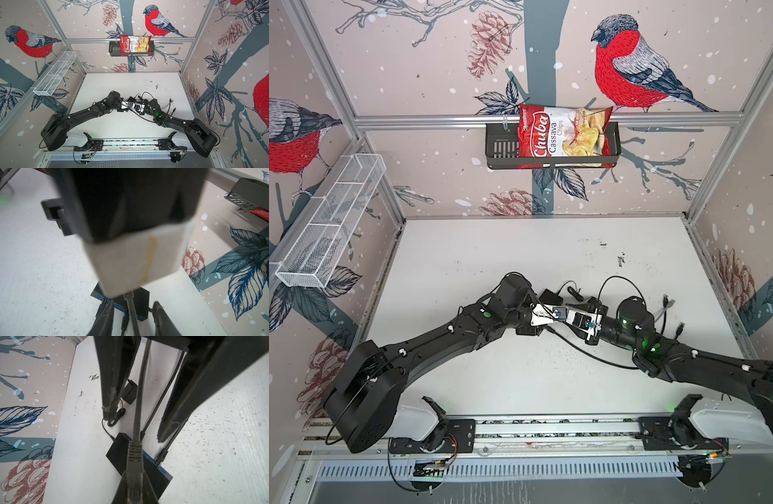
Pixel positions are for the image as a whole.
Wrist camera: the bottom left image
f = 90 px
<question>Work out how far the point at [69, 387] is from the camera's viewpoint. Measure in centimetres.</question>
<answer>I'd estimate 49.2 centimetres.</answer>
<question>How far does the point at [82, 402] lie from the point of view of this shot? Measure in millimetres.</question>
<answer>Looks like 395 millimetres.</answer>
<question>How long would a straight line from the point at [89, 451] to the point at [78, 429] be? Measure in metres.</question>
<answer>Roughly 0.114 metres in a straight line.</answer>
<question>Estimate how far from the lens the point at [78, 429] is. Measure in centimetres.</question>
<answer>Maybe 36.9 centimetres.</answer>
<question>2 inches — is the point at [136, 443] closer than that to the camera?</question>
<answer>no</answer>
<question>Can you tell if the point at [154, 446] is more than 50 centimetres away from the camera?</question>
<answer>no</answer>
